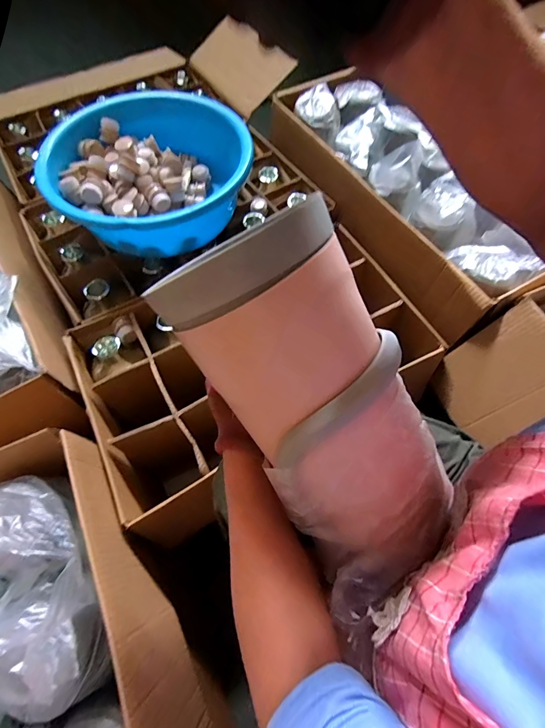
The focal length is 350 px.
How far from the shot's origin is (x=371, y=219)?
0.724 metres

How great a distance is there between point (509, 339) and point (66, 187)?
0.829 m

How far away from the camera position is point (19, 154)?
0.834 meters

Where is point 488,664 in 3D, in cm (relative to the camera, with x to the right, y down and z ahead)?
(10.6, 14.7, 17.1)

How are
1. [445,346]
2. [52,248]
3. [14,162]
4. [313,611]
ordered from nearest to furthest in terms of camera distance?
[313,611] → [445,346] → [52,248] → [14,162]

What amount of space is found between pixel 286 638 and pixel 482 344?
569 mm

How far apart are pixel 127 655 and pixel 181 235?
24.07 inches

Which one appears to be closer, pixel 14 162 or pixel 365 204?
pixel 365 204

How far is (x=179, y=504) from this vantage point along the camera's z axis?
1.679ft

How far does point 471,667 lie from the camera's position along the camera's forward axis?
174 millimetres

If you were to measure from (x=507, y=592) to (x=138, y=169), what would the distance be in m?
0.793

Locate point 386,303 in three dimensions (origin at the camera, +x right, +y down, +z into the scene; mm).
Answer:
(217, -115, 666)

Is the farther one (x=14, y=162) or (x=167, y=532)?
(x=14, y=162)

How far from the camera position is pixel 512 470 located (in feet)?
0.850

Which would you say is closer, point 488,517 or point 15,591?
point 488,517

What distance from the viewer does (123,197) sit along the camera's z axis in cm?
65.2

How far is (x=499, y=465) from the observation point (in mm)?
273

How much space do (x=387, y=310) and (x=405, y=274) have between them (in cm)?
8.9

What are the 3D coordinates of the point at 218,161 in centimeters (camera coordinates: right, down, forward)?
(-12.0, -44.8, 77.7)

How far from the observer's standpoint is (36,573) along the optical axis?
1.524 ft

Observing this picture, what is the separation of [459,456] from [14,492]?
0.537m

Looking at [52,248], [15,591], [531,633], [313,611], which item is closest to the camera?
[531,633]

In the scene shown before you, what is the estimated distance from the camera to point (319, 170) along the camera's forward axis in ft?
2.481
